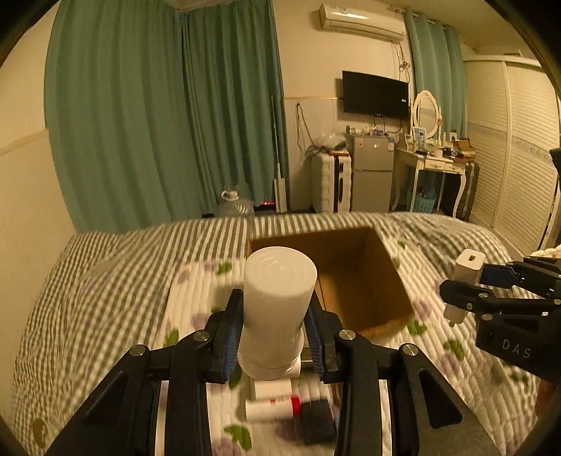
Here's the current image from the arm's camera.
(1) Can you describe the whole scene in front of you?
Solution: You are in a bedroom, facing a bed with a patterned cover that has an open brown box and several small items on it. Black gripper jaws are in front of you around a white object, and another black gripper on the right holds a small white item. Behind the bed are green curtains, a wall-mounted screen, an air conditioner and a dressing table with a mirror.
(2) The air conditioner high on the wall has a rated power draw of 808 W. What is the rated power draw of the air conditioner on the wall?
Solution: 808 W
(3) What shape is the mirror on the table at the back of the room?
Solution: The mirror is oval.
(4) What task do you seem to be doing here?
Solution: You seem to be picking up small items from the bed and putting them into the open brown box.
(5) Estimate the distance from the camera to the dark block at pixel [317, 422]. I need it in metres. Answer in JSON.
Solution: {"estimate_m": 0.20}
